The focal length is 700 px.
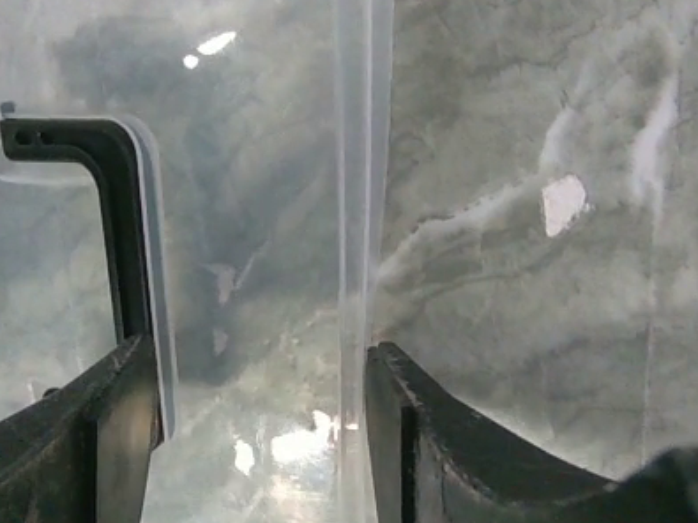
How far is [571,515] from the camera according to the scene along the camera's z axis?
1.73 inches

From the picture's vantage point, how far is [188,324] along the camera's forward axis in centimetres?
17.2

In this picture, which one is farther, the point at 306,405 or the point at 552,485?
the point at 306,405

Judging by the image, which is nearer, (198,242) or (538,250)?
(538,250)

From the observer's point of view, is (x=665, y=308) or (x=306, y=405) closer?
(x=665, y=308)

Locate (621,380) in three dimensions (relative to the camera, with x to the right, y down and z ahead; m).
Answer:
(0.051, 0.023, 0.135)

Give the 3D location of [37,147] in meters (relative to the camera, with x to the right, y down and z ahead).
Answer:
(-0.068, -0.025, 0.146)

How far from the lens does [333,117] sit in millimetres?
142

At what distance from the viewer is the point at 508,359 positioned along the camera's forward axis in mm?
142

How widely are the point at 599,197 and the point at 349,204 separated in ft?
0.159

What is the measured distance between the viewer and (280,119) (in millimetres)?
147

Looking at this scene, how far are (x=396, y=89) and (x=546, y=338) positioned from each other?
0.056 meters

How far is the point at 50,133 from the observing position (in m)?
0.145

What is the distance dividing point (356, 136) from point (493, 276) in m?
0.039

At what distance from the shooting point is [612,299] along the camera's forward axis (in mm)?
131

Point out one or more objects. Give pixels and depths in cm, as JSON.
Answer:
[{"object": "handle", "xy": [128, 221], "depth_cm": 15.0}]

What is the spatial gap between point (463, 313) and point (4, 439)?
89mm

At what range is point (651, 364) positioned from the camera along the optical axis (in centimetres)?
13.2
